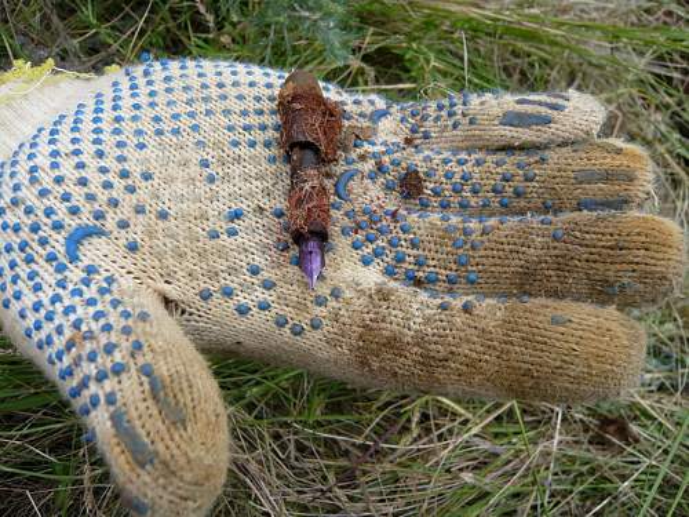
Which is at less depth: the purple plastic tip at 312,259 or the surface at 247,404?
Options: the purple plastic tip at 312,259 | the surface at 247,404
the purple plastic tip at 312,259

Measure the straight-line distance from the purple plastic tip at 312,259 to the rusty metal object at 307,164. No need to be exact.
3cm

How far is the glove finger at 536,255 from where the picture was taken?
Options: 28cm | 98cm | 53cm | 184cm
28cm

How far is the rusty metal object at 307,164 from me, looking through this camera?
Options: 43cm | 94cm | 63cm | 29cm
29cm

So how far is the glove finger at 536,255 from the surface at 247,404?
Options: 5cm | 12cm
12cm

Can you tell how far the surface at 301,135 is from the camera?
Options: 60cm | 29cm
29cm

